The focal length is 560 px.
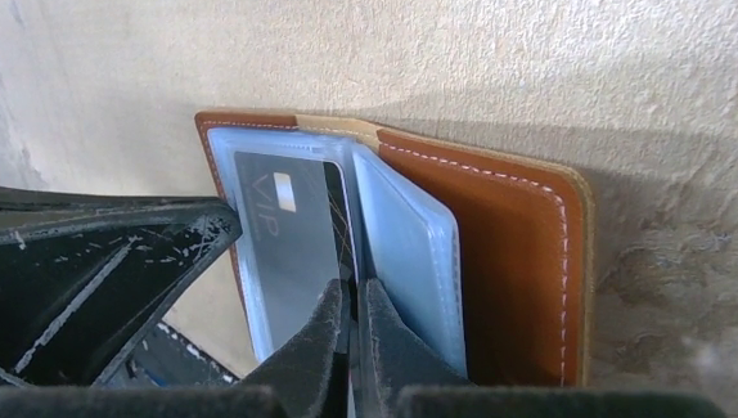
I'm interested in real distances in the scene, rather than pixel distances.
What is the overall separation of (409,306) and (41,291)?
0.359 ft

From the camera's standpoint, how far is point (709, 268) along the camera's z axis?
0.095 metres

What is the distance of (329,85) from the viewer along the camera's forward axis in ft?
0.480

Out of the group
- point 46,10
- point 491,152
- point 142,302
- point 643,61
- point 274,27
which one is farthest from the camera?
point 46,10

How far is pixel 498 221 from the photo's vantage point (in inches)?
4.37

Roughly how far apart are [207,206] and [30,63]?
0.229 m

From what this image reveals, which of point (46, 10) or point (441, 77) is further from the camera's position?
point (46, 10)

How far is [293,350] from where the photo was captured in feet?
0.306

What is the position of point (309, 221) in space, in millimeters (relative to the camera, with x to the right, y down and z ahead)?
(-17, 4, 156)

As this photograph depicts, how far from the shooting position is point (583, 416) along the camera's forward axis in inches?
1.28

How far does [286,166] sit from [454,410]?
0.416 ft

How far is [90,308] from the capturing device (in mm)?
168

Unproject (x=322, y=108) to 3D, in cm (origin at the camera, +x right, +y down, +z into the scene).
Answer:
(-1.3, -2.7, 15.2)

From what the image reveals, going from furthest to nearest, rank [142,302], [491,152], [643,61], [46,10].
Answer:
[46,10], [142,302], [491,152], [643,61]

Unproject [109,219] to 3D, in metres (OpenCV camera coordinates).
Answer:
(-0.076, 0.003, 0.162)

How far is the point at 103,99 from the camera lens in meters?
0.266

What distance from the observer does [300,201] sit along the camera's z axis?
0.155 m

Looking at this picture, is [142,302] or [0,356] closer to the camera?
[0,356]

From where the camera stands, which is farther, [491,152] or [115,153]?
[115,153]

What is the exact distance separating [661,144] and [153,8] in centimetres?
17.3

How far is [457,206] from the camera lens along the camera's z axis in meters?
0.119

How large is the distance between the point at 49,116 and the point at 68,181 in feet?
0.155
